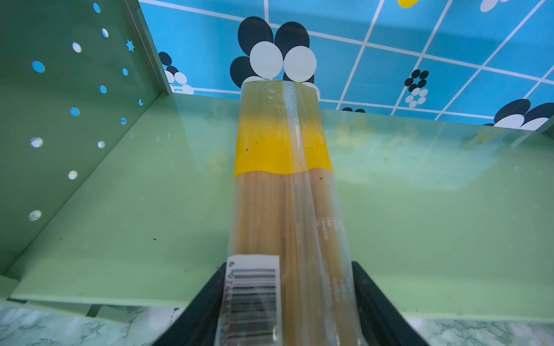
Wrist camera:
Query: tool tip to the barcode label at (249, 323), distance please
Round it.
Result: 1 inch
